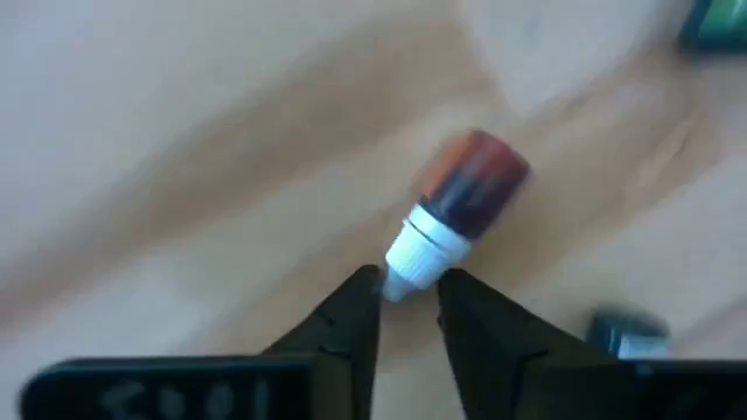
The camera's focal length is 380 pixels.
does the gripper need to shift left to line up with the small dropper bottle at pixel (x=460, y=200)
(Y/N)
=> N.
